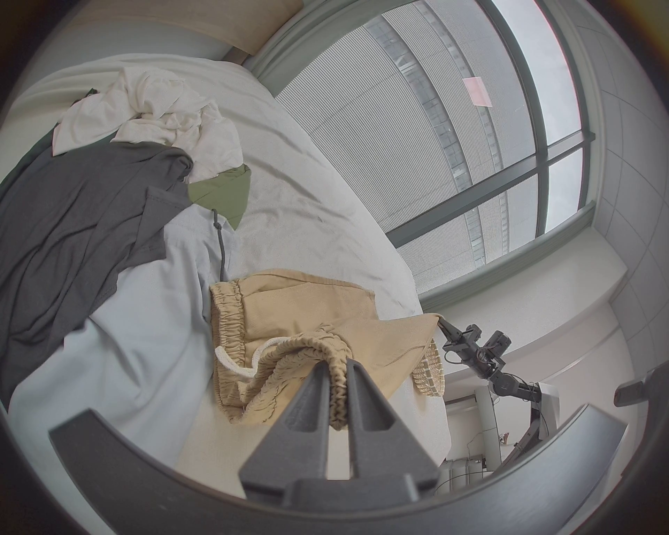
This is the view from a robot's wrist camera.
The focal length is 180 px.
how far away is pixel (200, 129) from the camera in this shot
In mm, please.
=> approx. 187 mm
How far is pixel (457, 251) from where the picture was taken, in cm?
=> approx. 153.0 cm
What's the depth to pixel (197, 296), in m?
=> approx. 0.152 m
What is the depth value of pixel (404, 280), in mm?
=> approx. 1139 mm
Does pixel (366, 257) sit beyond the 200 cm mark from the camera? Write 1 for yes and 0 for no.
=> 0
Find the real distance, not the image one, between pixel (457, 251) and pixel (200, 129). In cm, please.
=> approx. 192.8 cm
